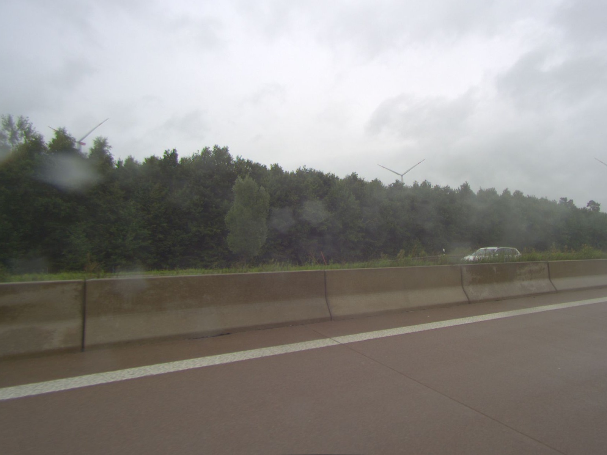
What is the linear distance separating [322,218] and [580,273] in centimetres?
4683

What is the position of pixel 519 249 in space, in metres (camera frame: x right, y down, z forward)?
(6.63, 0.65, 11.07)

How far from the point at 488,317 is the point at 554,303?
249cm

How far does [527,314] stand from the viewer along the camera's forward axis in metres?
6.59

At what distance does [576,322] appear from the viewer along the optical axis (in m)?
6.07

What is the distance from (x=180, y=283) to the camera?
17.5 feet

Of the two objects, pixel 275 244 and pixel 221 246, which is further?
pixel 275 244

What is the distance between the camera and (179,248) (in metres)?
50.5

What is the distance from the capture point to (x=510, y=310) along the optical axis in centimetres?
699

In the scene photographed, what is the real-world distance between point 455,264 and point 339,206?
53587mm

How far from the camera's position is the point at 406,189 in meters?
73.0

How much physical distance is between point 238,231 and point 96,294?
1303 inches

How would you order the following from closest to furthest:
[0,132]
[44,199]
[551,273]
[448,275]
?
[448,275] → [551,273] → [44,199] → [0,132]

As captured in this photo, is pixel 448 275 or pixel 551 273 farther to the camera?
pixel 551 273

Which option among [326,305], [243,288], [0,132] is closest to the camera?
[243,288]

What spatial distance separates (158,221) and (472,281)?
4683cm

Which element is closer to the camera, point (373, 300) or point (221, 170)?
point (373, 300)

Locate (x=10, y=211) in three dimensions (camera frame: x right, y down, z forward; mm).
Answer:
(-32650, -1719, 43784)

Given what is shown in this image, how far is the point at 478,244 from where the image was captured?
1030 cm

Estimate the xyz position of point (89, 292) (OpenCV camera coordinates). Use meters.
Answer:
(-2.69, 0.79, 4.87)

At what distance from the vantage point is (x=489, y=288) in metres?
8.38

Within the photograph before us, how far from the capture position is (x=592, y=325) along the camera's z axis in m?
5.86

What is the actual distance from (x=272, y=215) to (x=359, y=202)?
19026 mm
